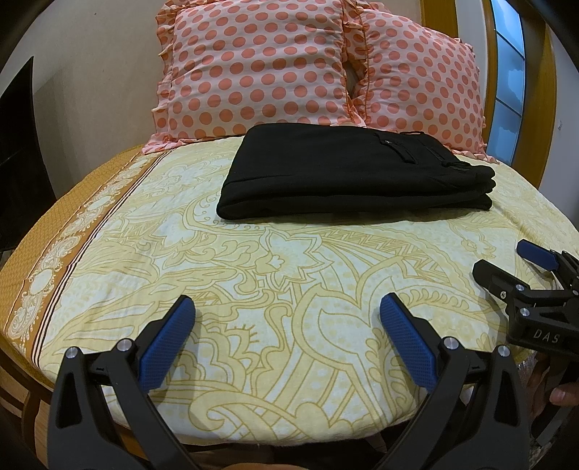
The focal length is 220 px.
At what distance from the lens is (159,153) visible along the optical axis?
1.277 ft

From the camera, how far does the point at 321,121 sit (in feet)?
1.393

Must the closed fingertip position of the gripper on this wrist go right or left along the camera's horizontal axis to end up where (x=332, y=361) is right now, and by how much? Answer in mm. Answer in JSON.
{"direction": "right", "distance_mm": 22}

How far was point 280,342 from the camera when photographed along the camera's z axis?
0.104 meters

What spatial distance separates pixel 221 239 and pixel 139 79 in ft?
2.075

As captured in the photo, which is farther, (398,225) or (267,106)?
(267,106)

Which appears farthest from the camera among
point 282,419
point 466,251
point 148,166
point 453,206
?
point 148,166

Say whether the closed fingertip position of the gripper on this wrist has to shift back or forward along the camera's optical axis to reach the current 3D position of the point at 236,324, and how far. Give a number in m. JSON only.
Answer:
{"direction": "back", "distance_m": 0.019}

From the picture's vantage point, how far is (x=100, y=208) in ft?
0.726

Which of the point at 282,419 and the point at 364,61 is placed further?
the point at 364,61

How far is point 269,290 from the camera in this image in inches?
5.12

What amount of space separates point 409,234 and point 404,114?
41.0 centimetres

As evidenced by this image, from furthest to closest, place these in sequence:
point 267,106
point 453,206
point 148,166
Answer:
point 267,106
point 148,166
point 453,206

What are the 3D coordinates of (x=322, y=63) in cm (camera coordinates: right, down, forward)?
(7.5, -38.2, 37.5)

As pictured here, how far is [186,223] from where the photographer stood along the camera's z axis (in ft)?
0.600

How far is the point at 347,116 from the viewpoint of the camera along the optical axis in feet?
1.425

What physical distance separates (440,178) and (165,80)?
615 millimetres

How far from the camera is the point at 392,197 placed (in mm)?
176

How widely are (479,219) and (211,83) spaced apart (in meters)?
0.523

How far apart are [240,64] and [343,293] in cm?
47.5

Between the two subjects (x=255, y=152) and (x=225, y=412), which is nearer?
(x=225, y=412)

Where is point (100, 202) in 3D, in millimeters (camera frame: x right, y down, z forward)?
(-276, -51, 236)

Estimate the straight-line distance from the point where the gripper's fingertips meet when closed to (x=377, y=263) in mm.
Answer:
65

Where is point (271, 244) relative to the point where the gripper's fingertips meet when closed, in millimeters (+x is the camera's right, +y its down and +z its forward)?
(-12, -30, 31)

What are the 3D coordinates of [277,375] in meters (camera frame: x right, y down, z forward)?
(-0.005, 0.065, 0.090)

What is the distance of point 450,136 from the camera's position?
16.15 inches

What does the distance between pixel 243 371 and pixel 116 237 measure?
0.176m
